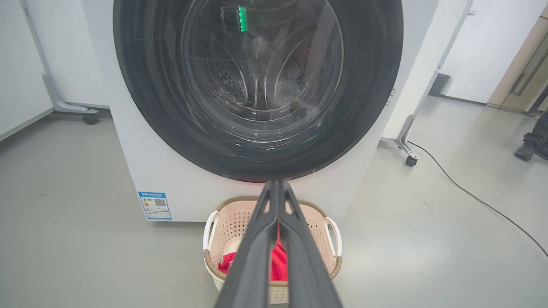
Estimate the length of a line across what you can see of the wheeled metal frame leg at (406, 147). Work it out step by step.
Actual size ~ 22.8 cm
Edges: (404, 124), (409, 165)
Size in pixels = sqrt((409 - 404)**2 + (165 - 124)**2) = 41 px
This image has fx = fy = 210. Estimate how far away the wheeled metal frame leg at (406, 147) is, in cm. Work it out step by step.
Distance = focal length * actual size / size in pixels = 210 * 22.8 / 41 = 116.8 cm
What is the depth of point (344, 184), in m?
0.537
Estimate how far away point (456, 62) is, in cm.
257.1
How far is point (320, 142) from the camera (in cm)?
41.9
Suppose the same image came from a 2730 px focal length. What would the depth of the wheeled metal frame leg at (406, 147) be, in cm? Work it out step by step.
Distance = focal length * actual size / size in pixels = 2730 * 22.8 / 41 = 1518.1 cm
